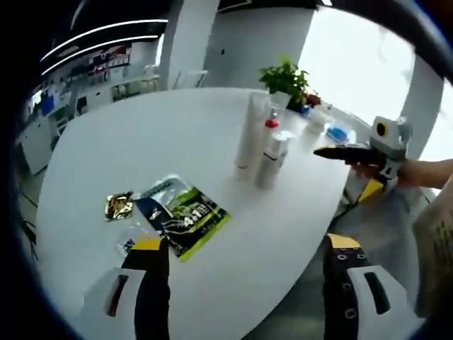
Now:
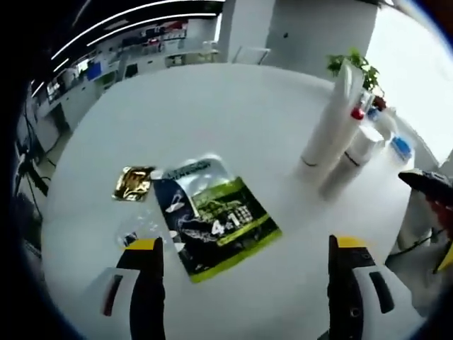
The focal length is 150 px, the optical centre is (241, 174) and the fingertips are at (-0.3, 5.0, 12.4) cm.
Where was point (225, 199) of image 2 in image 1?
[188, 202]
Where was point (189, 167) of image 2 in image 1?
[158, 187]
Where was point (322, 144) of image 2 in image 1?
[246, 151]
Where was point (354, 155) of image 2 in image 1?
[271, 153]
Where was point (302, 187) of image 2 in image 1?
[241, 184]
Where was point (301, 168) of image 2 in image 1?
[237, 171]
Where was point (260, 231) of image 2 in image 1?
[217, 217]
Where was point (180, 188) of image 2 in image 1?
[155, 201]
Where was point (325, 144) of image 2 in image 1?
[248, 150]
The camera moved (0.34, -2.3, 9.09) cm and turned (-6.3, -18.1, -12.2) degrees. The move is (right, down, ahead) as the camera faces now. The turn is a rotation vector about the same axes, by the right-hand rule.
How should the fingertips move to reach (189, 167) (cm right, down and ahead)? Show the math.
Same point in image 1: (158, 187)
Lens distortion: too large to triangulate
Depth by eye ~ 21.8 cm
Right of the camera ~ -7.9 cm
Down from the camera ~ -1.0 cm
Offset = (right, down, depth) - fingertips = (-7.9, -1.0, 21.8) - (-0.3, 5.0, 12.4) = (-7.6, -6.0, 9.4) cm
Would the fingertips close on that exact spot? no
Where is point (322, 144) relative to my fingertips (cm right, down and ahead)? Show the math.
Same point in image 1: (246, 151)
Lens distortion: too large to triangulate
Depth by eye ~ 17.8 cm
Right of the camera ~ 10.9 cm
Down from the camera ~ -3.9 cm
Offset = (right, down, depth) - fingertips = (10.9, -3.9, 17.8) - (-0.3, 5.0, 12.4) = (11.2, -8.9, 5.4) cm
Would the fingertips close on that exact spot? no
